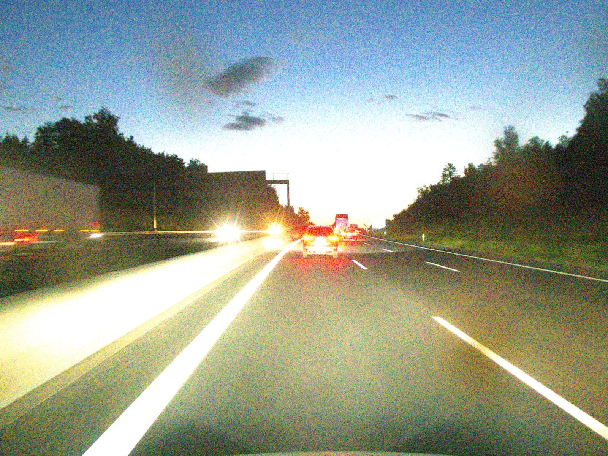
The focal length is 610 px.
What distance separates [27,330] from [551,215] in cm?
4485

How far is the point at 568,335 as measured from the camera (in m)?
9.18

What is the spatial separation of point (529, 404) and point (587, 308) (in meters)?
7.99

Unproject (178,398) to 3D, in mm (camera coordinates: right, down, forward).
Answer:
(-1139, 1474, 5592)

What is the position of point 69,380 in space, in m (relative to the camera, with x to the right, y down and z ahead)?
(-2.32, 1.45, 6.15)

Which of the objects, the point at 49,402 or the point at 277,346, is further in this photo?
the point at 277,346

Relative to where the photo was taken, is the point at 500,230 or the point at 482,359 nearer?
the point at 482,359

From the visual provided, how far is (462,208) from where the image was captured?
3127 inches

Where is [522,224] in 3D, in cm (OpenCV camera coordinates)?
(1786, -27, 4971)

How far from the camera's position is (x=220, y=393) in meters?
5.72

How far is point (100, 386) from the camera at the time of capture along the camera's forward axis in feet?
19.5

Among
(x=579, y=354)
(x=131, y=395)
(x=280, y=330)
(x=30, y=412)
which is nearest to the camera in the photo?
(x=30, y=412)

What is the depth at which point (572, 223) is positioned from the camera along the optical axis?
39868 millimetres

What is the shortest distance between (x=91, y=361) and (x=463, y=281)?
551 inches

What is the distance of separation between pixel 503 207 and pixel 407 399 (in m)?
56.9

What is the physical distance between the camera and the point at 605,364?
7171mm

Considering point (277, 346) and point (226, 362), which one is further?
point (277, 346)

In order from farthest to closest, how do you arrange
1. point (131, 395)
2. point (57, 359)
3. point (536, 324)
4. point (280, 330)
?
1. point (536, 324)
2. point (280, 330)
3. point (57, 359)
4. point (131, 395)

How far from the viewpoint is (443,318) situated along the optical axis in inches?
422

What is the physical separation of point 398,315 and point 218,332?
3.68 meters

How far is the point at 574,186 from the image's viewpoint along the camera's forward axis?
4376 centimetres

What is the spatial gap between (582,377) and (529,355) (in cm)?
107

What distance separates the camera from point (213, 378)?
20.9ft
